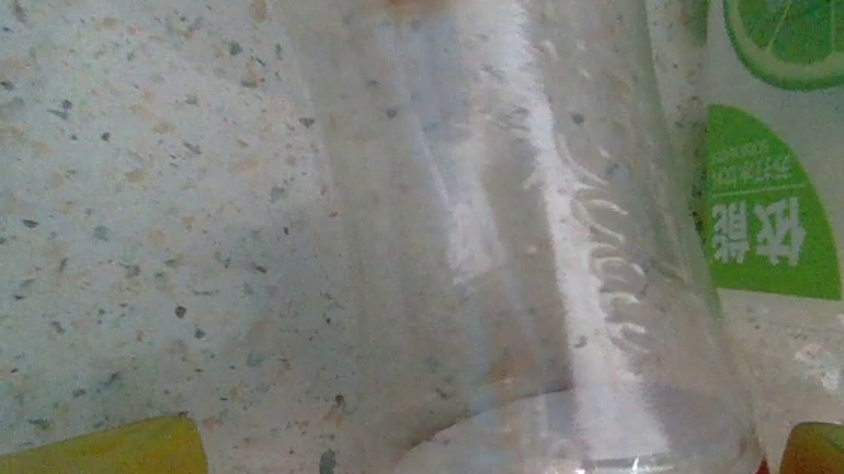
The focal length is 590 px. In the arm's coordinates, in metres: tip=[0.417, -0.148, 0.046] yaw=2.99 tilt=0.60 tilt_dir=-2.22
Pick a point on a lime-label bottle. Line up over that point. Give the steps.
Lime-label bottle: at (823, 130)
Going straight down, the gripper lands at: (491, 450)
Offset right in the picture ≈ 0.056 m
Offset up in the picture ≈ 0.052 m
Picture right, in the arm's axes = (cos(yaw), sin(yaw)) = (cos(2.99), sin(2.99)) = (-0.989, 0.151)
Picture up, in the arm's axes = (-sin(yaw), cos(yaw)) = (-0.151, -0.989)
Move = offset right × picture right + offset up × picture up = 0.056 × (-0.989, 0.151) + 0.052 × (-0.151, -0.989) = (-0.063, -0.043) m
Goal = tip + move = (0.417, -0.148) + (-0.063, -0.043) = (0.354, -0.191) m
Length of the move = √((-0.063)² + (-0.043)²) = 0.076 m
Lined up before moving (within 0.02 m)? 0.076 ≥ 0.02, so no
